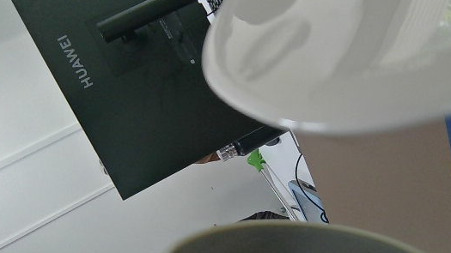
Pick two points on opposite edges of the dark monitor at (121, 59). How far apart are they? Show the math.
True size ~ 31.8 cm
Endpoints: (62, 93), (206, 13)
Apparent size = sqrt((206 - 62)**2 + (93 - 13)**2) = 165 px
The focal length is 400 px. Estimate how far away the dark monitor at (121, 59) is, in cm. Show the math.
Depth = focal length * true size / apparent size = 400 * 31.8 / 165 = 77.1 cm
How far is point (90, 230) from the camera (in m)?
2.60
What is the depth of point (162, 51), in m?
0.77
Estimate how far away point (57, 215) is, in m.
2.51
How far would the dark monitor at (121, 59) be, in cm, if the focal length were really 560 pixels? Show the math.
Depth = focal length * true size / apparent size = 560 * 31.8 / 165 = 107.9 cm
